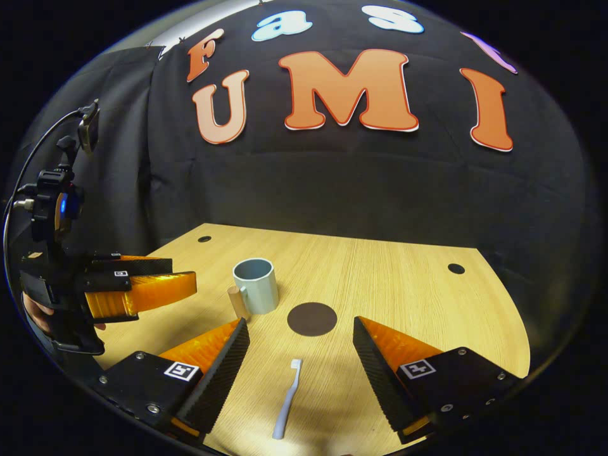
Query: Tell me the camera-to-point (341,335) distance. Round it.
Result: about 27 centimeters
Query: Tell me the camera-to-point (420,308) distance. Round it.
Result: about 30 centimeters
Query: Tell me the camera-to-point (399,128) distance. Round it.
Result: about 41 centimeters
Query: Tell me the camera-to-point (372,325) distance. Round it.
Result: about 12 centimeters
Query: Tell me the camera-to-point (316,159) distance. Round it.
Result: about 55 centimeters
